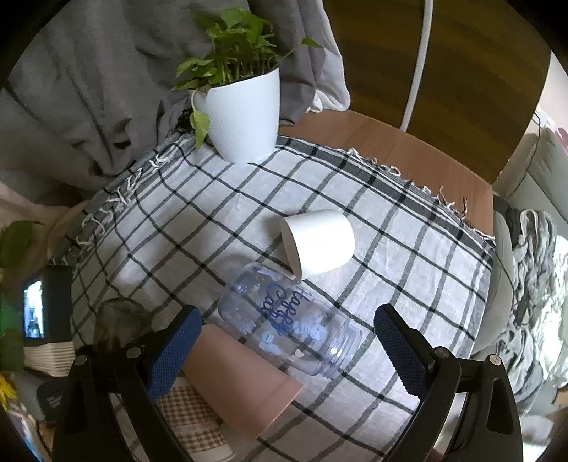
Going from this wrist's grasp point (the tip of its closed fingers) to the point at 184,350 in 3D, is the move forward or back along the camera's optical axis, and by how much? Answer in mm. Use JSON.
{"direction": "back", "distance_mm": 44}

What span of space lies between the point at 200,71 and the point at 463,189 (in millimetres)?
475

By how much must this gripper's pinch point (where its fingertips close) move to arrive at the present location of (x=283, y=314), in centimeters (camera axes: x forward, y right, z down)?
(3.6, -0.4, 1.8)

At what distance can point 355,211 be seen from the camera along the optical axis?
291 millimetres

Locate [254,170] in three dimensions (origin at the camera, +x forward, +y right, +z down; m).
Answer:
(0.344, -0.054, -0.122)

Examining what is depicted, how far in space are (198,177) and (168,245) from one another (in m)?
0.136

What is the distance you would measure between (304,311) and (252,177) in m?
0.241

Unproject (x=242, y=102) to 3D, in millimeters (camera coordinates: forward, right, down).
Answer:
(243, -60, -189)

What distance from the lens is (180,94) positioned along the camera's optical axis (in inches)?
13.82

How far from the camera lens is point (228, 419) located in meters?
0.130

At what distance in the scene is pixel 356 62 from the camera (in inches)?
13.18

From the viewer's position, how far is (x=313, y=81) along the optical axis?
35.0 cm

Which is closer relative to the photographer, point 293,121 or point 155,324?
point 155,324

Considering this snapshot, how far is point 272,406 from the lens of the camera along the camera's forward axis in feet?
0.423

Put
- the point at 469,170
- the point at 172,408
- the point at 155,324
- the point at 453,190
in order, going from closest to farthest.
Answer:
the point at 172,408
the point at 155,324
the point at 453,190
the point at 469,170

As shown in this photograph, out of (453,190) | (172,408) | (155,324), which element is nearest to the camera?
(172,408)

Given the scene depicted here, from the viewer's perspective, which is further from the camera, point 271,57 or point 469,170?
point 469,170

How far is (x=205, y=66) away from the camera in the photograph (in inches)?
7.15

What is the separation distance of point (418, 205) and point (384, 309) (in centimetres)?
26.4

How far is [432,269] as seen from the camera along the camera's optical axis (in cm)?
24.1

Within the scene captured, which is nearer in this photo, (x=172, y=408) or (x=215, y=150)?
(x=172, y=408)

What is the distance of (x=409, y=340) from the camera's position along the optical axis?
0.238 ft

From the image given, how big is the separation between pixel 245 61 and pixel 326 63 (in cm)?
22.3

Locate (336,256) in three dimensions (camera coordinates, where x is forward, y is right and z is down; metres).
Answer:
(0.214, 0.049, 0.012)

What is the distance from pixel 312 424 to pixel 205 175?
390mm

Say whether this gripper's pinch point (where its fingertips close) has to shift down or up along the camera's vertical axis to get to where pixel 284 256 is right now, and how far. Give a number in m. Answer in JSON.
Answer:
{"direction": "up", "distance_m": 0.022}

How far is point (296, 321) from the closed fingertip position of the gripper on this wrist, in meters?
0.041
